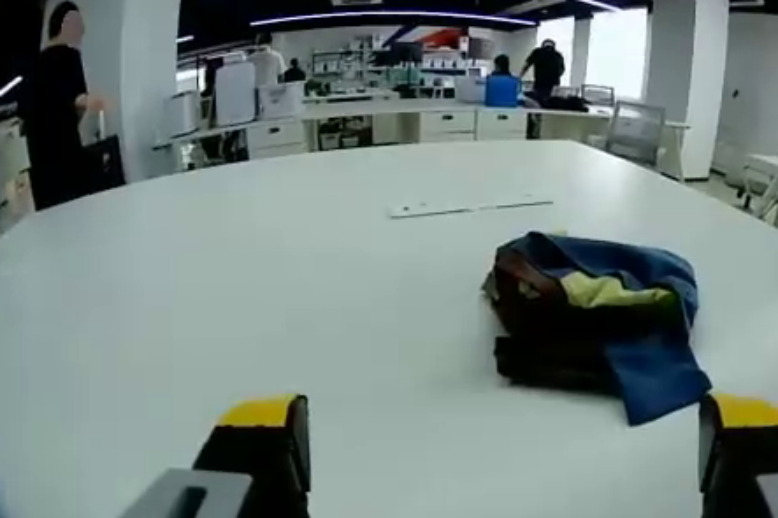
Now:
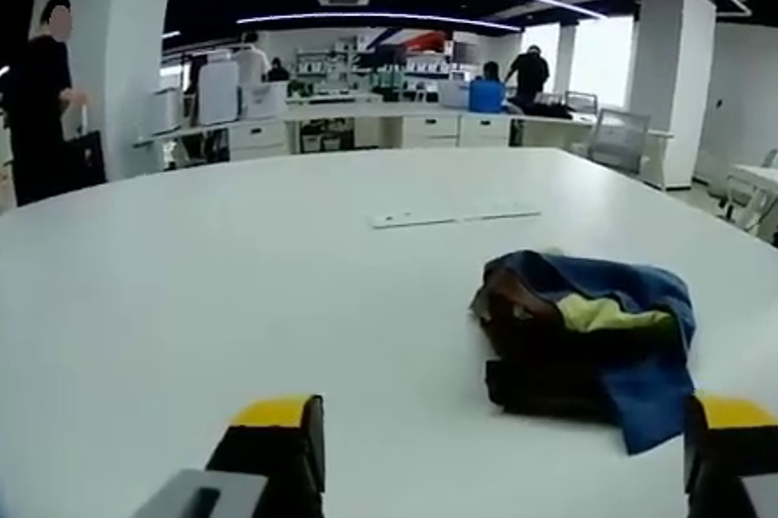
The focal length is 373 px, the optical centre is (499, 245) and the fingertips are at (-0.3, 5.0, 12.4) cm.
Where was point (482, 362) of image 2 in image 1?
[491, 339]
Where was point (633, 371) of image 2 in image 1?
[635, 346]
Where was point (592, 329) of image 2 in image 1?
[595, 305]
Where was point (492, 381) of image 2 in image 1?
[500, 355]
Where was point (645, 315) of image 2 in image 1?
[646, 292]
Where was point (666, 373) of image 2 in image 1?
[670, 350]
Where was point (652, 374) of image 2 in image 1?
[655, 351]
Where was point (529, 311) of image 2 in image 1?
[535, 288]
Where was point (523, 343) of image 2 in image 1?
[529, 320]
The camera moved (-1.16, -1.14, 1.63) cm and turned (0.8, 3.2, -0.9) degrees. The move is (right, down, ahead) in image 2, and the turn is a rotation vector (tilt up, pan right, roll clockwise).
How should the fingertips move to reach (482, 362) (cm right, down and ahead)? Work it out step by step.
In image 1: (491, 339)
Lens distortion: too large to triangulate
Estimated depth ~ 30.4 cm
Right of the camera ~ -1.5 cm
Down from the camera ~ 9.9 cm
From the fingertips = (right, down, depth) - fingertips = (-1.5, 9.9, 30.4) - (-0.3, 5.0, 12.4) = (-1.2, 4.9, 18.0) cm
Would closing now pinch that exact spot? no
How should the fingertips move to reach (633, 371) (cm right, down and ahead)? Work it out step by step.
In image 1: (635, 346)
Lens distortion: large, but it has little effect on this depth
Without the rotation = (635, 346) rotated by (-0.8, -3.2, 0.9) degrees = (611, 352)
Shift in x = 611 - 633 = -22 px
Pixels from centre = 611 - 499 = 112 px
Depth = (focal length * move right - pixels from centre * move ahead) / shift = (373 * (-1.16) - 112 * 1.63) / (-22) = (-432.68 - 182.56) / (-22) = -615.24 / (-22) = 28.0 cm
Right of the camera ~ 11.0 cm
Down from the camera ~ 10.3 cm
From the fingertips = (right, down, depth) - fingertips = (11.0, 10.3, 28.0) - (-0.3, 5.0, 12.4) = (11.3, 5.3, 15.6) cm
Would closing now pinch that exact spot? no
